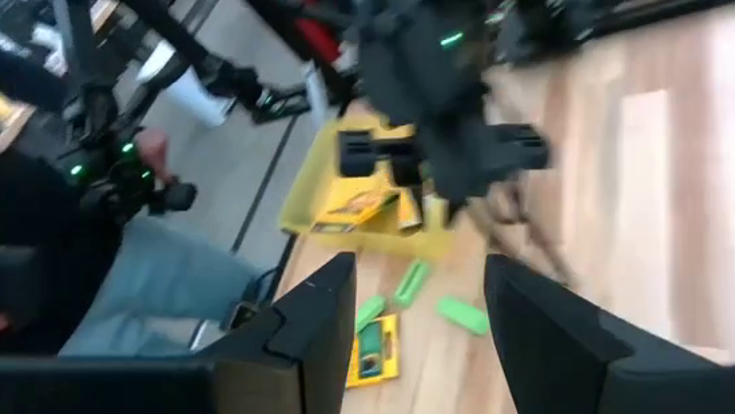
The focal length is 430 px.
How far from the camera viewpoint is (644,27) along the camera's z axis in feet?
1.653

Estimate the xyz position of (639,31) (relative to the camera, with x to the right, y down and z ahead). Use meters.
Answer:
(0.328, -0.212, 0.506)

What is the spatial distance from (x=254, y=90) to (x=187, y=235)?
35.0 centimetres

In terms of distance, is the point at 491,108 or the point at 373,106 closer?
the point at 373,106

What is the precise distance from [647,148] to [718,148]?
0.189 ft

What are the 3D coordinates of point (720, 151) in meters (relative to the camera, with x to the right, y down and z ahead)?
(0.327, -0.051, 0.388)

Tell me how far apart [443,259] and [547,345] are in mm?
442

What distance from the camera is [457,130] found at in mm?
293

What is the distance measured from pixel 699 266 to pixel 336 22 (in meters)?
0.541

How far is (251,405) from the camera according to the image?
0.046 m

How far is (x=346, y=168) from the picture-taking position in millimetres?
343

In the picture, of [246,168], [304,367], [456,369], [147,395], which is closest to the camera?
[147,395]

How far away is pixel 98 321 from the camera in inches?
24.26

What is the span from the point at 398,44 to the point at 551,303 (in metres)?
0.199

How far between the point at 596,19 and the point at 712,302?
0.365 metres

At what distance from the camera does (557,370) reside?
7.0cm

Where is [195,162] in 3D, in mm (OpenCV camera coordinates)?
(-1223, -321, 3123)

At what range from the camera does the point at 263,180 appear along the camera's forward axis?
2462mm

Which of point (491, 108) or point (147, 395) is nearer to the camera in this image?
point (147, 395)

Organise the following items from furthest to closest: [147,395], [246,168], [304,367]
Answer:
[246,168] → [304,367] → [147,395]

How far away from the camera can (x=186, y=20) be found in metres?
3.536

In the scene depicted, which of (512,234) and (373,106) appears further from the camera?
(512,234)

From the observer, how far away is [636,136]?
44.3 cm
